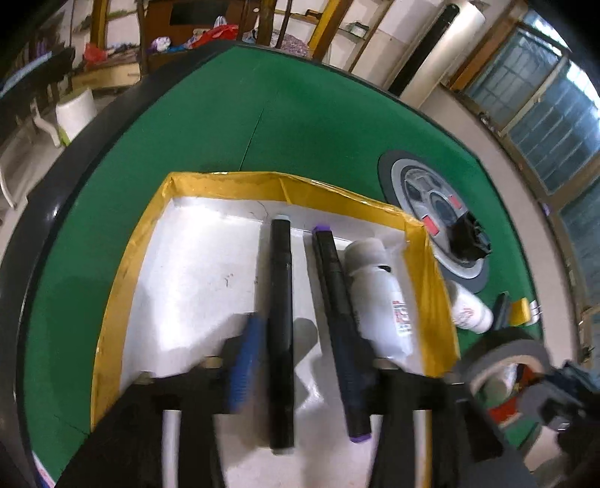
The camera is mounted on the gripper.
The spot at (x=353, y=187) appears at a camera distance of 21.2 centimeters.
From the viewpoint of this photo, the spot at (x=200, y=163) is 16.6 centimeters away.
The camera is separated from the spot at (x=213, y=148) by 17.8 centimeters.
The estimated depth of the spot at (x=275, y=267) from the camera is 13.5 centimeters.
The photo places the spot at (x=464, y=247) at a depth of 22.4 centimeters.
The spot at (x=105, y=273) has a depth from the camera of 10.7 centimeters.
